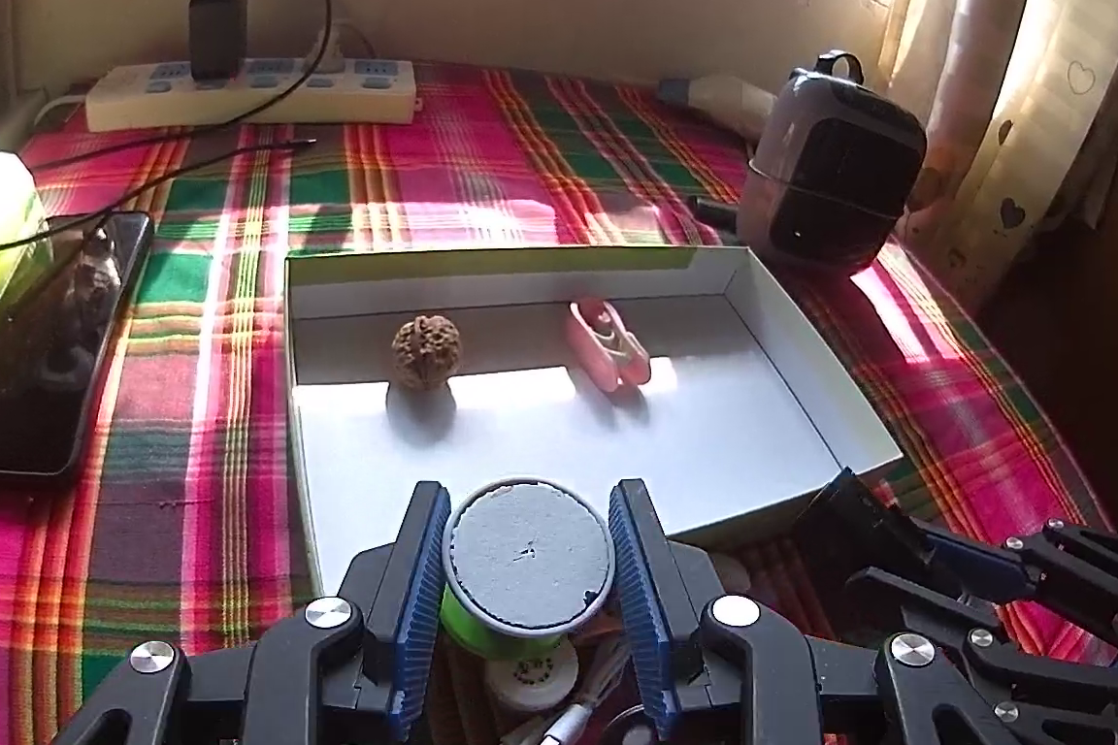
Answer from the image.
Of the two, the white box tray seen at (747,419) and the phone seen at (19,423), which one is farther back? white box tray
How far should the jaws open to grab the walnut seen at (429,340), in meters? 0.026
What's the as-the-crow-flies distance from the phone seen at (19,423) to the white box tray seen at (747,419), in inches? 12.6
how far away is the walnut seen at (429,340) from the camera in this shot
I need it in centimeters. 23.0
